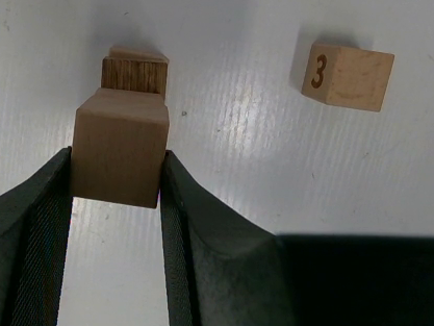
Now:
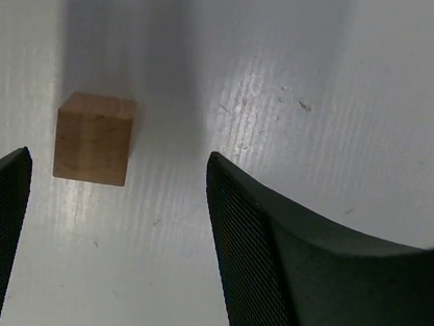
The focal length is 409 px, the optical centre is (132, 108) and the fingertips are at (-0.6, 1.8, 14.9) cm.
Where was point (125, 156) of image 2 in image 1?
[385, 86]
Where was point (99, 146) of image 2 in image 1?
[367, 77]
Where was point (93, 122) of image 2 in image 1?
[364, 57]
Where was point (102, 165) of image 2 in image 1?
[367, 93]
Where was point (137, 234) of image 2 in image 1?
[348, 166]
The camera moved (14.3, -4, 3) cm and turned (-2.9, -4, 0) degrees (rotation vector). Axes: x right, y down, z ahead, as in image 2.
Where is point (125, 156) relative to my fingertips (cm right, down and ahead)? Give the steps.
In image 1: (385, 86)
Lens distortion: small
With the camera's turn undone = (385, 86) rotated by (2.9, 4, 0) degrees = (428, 64)
Parallax in x = 428 - 125 = 303 px
Pixels from centre = 428 - 132 = 296 px
Depth = (focal length * move right - pixels from centre * move ahead) / parallax = (409 * 14.3 - 296 * 3) / 303 = (5848.7 - 888) / 303 = 4960.7 / 303 = 16.4 cm
Right of the camera = (x - centre x) * depth / focal length = (125 - 132) * 16.4 / 409 = -0.3 cm
Down from the camera = (y - centre y) * depth / focal length = (156 - 108) * 16.4 / 409 = 1.9 cm
Offset = (right, down, depth) - fingertips = (-0.3, 1.9, 16.4) - (-0.6, 1.8, 14.9) = (0.3, 0.1, 1.5) cm
Would closing now pinch that exact spot? maybe
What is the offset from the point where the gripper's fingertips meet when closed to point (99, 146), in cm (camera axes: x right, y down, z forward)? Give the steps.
In image 1: (367, 77)
Lens distortion: small
With the camera's turn undone = (367, 77) rotated by (2.9, 4, 0) degrees = (408, 54)
Parallax in x = 408 - 99 = 309 px
Pixels from centre = 408 - 132 = 276 px
Depth = (focal length * move right - pixels from centre * move ahead) / parallax = (409 * 14.3 - 276 * 3) / 309 = (5848.7 - 828) / 309 = 5020.7 / 309 = 16.2 cm
Right of the camera = (x - centre x) * depth / focal length = (99 - 132) * 16.2 / 409 = -1.3 cm
Down from the camera = (y - centre y) * depth / focal length = (146 - 108) * 16.2 / 409 = 1.5 cm
Offset = (right, down, depth) - fingertips = (-1.3, 1.5, 16.2) - (-0.6, 1.8, 14.9) = (-0.7, -0.3, 1.3) cm
Would closing now pinch that exact spot? maybe
